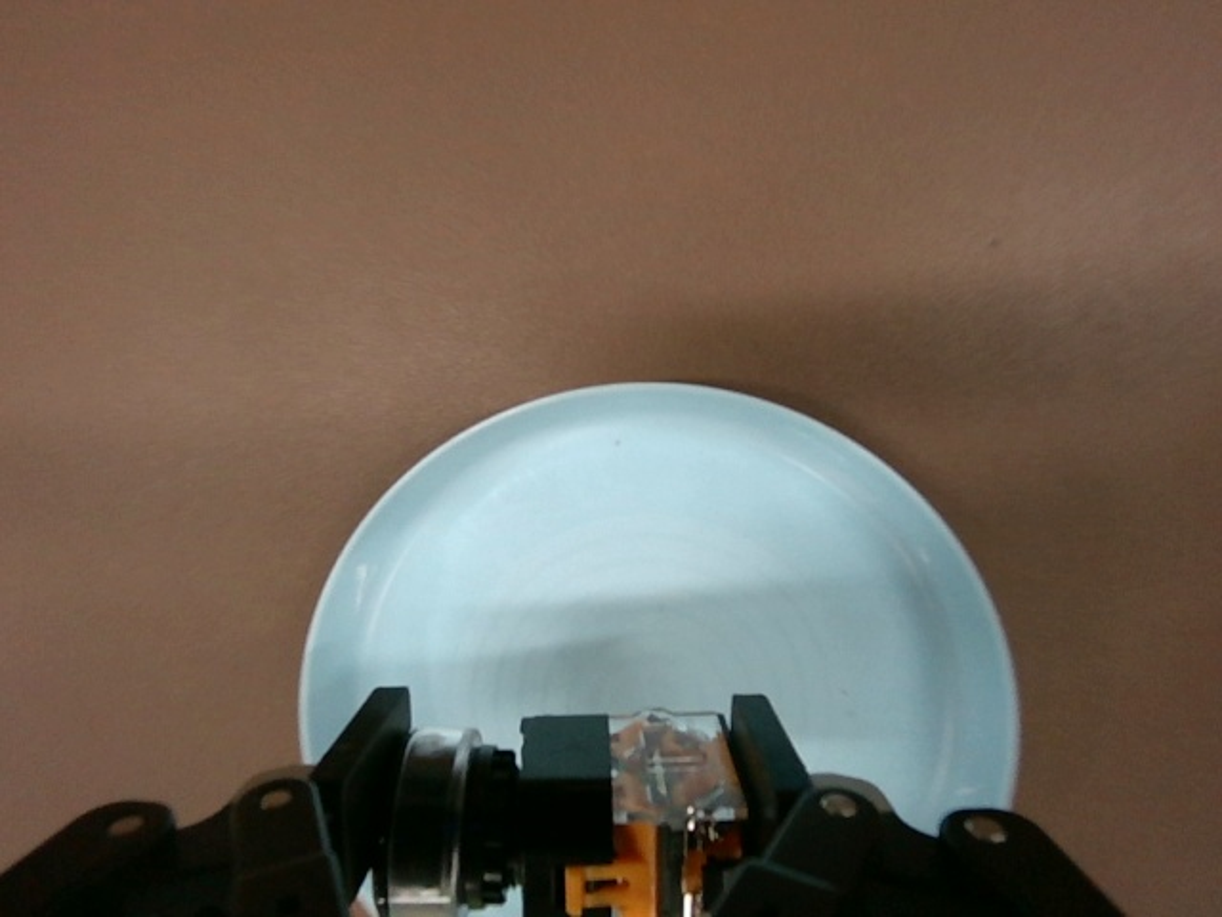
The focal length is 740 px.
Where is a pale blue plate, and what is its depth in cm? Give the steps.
Pixel: (652, 535)
Edge pixels: (342, 554), (998, 629)
Span in pixels = sqrt((998 - 342)**2 + (629 - 554)**2) = 660 px
Actual span ~ 16.7 cm
Depth = focal length * actual span / span in pixels = 740 * 16.7 / 660 = 18.7 cm
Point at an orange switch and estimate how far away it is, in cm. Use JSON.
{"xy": [631, 786], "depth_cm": 13.5}
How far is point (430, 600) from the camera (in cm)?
20.3
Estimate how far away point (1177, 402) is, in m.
0.192
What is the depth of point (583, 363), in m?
0.199
